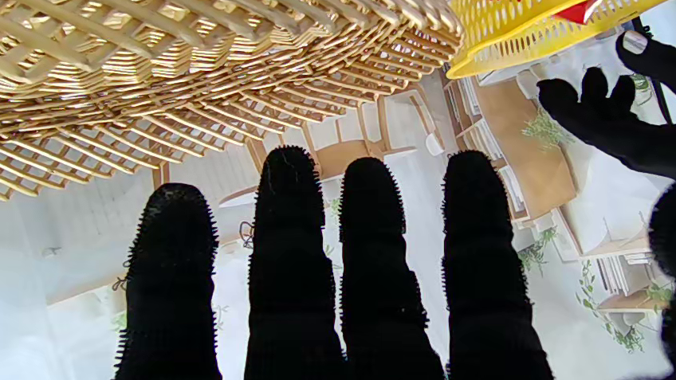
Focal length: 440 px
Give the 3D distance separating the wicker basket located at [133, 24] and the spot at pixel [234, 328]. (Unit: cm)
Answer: 58.6
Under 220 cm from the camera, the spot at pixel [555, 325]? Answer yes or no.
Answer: yes
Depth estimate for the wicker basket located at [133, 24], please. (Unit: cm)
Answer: 13.1
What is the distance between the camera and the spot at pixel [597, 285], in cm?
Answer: 99.2
